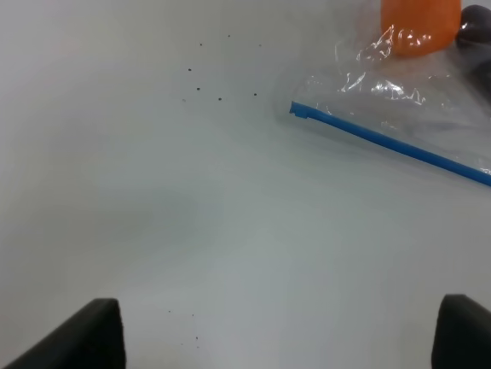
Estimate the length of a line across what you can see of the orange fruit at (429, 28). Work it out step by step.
Real span ≈ 7.2 cm
Endpoints: (381, 28), (459, 28)
Apparent span = 459 − 381 = 78 px
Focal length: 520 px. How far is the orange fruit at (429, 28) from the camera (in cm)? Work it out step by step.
Depth = focal length × real span ÷ apparent span = 520 × 7.2 ÷ 78 = 48.0 cm
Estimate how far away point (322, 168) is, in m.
0.460
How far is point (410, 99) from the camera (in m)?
0.493
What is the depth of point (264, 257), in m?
0.428
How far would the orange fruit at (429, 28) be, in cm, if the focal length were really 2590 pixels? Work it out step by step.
Depth = focal length × real span ÷ apparent span = 2590 × 7.2 ÷ 78 = 239.1 cm
